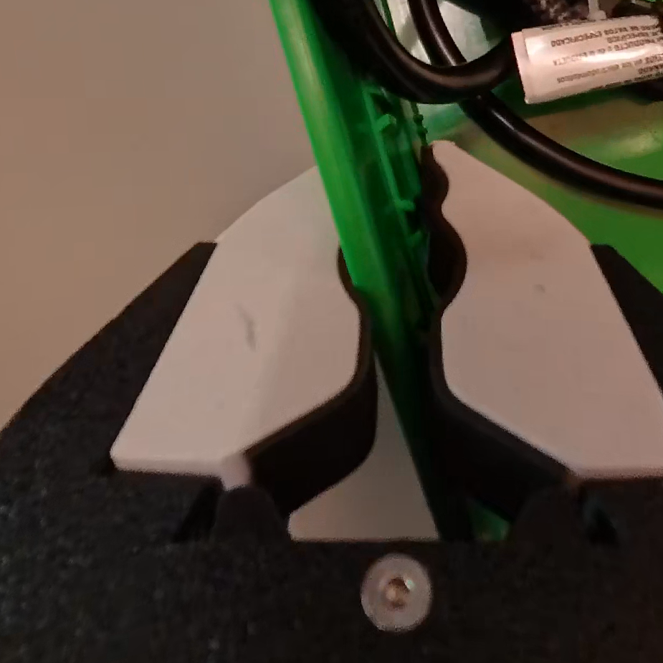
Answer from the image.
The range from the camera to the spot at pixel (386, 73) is 0.095 meters.
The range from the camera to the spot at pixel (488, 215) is 0.096 meters.
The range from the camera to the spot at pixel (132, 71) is 0.183 meters.
